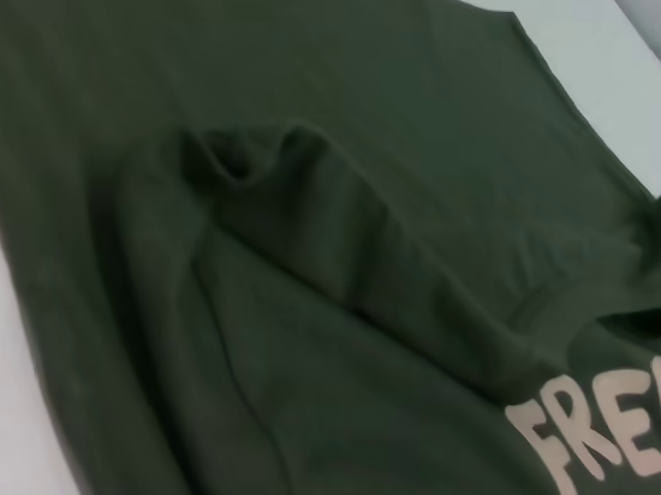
(1) What's the distance from my viewpoint to point (x=335, y=445)?
Solution: 25.0 centimeters
(2) Need to know if point (x=594, y=440) is further from the camera than point (x=69, y=105). Yes or no?
Solution: Yes
(3) Depth estimate for point (x=621, y=406), please.
Solution: 38.3 centimeters
(4) Give the depth of point (x=238, y=311) relative to the camera.
Solution: 26.1 centimeters
(5) Estimate how far from the lens point (x=301, y=433) is.
Solution: 24.5 centimeters
(6) Give the 3D distance separating point (x=238, y=311) and point (x=361, y=425).
Solution: 6.0 centimeters
(7) Please report the distance between the lens and point (x=361, y=425).
Solution: 26.3 centimeters
